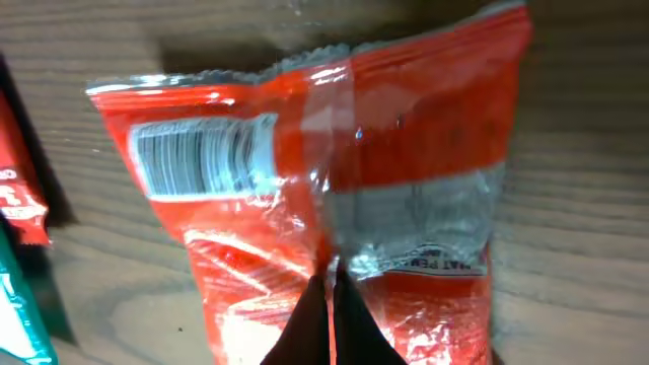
Ignoring sideways offset, the red snack bag at <23, 207> is ahead of the fingertips along the gripper's axis by 5 cm.
The packet at <311, 161> is located 4 cm from the end effector's fingertips.
Along its own axes, the gripper should go toward the red snack bag at <23, 207> by 13 cm left and 0 cm up.
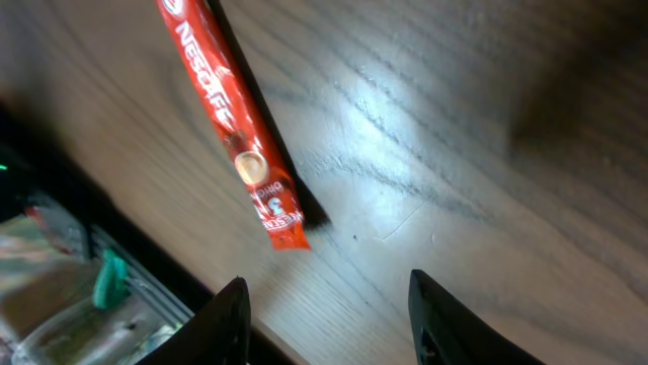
Ignoring sideways offset, the red sachet at <228, 102> is ahead of the fingertips along the gripper's axis by 9 cm.
Along its own axes, the gripper should go toward the red sachet at <228, 102> by 4 cm left and 4 cm up.
